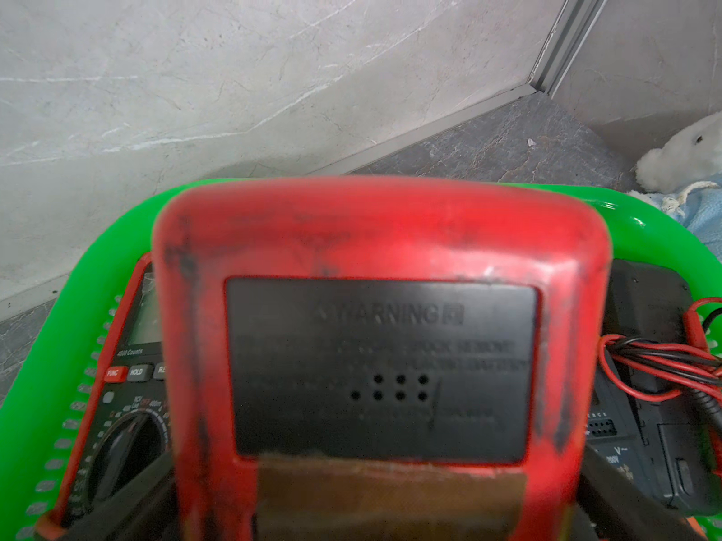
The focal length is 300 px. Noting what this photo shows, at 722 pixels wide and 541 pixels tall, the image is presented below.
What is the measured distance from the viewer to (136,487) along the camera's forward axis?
0.067 metres

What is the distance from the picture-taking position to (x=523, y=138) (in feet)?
1.189

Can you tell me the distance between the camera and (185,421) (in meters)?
0.057

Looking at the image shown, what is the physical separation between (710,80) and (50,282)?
66.0 centimetres

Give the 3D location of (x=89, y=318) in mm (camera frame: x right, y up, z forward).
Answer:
(-139, -23, 166)

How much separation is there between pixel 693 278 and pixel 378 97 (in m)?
0.297

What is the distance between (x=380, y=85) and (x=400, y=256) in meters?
0.320

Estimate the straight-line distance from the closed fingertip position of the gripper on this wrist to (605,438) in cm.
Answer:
12.0

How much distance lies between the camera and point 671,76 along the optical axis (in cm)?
31.0

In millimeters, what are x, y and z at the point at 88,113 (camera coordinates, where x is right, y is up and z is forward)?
(-184, 100, 213)

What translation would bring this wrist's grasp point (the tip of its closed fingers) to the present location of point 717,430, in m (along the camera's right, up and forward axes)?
(0.157, -0.022, 0.034)

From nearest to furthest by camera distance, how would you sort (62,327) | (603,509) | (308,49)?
(603,509)
(62,327)
(308,49)

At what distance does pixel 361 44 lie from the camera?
26.9 centimetres

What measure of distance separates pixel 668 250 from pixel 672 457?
0.372 feet

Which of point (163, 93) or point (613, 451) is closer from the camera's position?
point (613, 451)

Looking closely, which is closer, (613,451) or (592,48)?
(613,451)

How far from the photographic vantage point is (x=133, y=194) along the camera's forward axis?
0.883 ft

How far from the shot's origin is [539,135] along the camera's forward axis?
0.365m

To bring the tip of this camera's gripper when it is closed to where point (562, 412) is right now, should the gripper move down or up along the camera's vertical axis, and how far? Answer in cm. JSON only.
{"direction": "up", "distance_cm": 2.3}

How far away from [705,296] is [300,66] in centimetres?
32.0

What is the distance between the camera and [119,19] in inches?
7.31

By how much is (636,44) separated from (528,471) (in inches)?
18.78

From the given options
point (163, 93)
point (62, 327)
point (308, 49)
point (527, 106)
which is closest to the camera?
point (62, 327)

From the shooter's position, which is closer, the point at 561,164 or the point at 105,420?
the point at 105,420

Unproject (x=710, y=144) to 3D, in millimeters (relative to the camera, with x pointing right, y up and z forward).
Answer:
(308, 104, 244)

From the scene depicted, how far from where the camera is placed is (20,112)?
19.7 cm

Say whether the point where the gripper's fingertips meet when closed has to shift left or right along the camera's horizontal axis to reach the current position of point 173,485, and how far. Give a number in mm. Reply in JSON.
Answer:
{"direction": "left", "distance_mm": 46}
